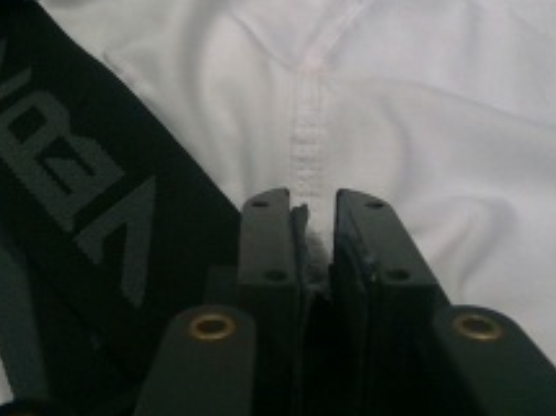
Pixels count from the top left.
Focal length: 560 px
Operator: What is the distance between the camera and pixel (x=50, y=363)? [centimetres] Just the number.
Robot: 7.8
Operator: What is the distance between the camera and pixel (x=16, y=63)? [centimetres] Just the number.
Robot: 10.6
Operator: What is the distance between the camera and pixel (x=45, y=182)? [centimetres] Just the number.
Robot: 9.1
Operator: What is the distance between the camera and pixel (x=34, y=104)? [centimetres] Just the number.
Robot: 9.9
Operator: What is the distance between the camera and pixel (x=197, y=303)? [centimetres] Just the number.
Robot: 8.3
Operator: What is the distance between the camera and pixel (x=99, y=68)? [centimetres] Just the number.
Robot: 10.9
